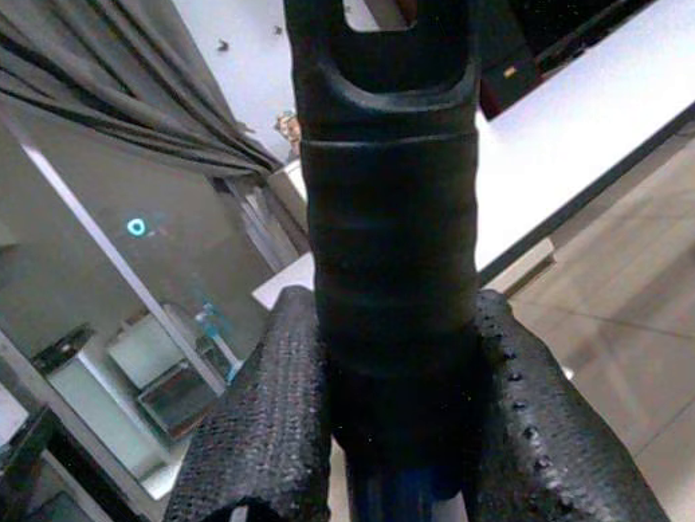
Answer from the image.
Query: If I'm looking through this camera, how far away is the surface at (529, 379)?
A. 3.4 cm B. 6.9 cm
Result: B.
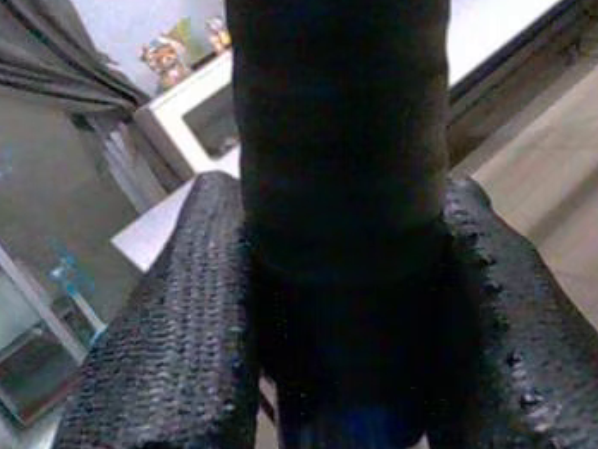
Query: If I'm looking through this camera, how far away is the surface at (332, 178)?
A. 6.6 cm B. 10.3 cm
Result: A.
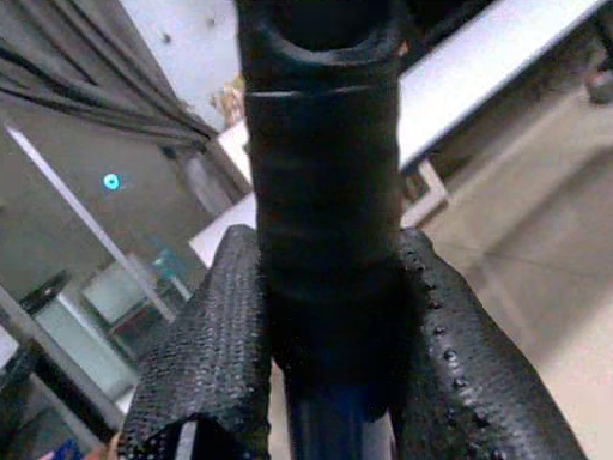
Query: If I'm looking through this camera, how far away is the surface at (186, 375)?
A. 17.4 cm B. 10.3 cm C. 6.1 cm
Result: C.
